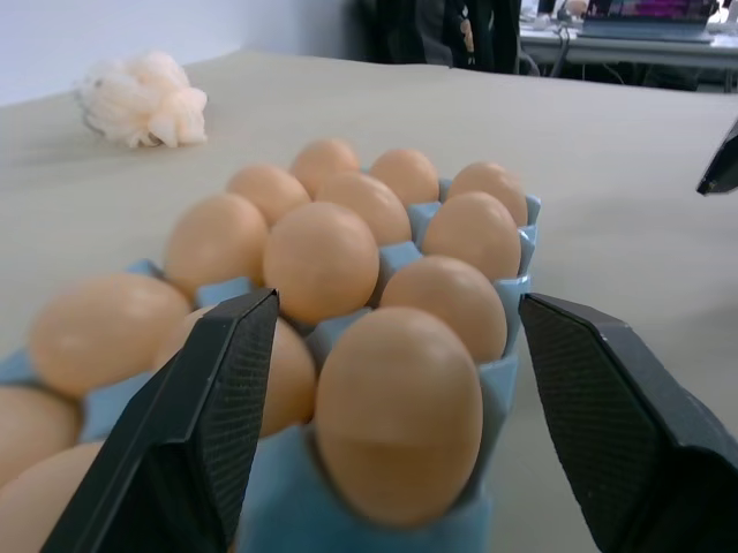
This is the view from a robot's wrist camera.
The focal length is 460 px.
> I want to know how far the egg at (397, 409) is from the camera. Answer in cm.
9.6 centimetres
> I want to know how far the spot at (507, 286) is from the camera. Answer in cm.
17.4 centimetres
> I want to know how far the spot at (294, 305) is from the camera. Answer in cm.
15.2 centimetres
